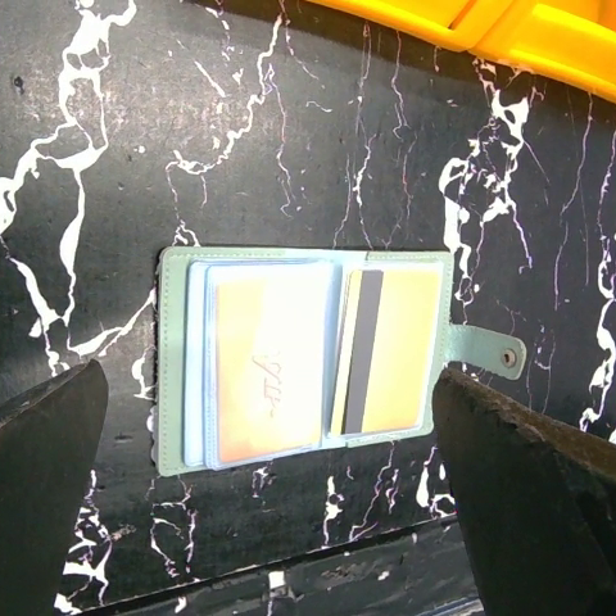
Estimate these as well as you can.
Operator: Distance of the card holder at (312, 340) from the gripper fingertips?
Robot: Close to 12.0 cm.
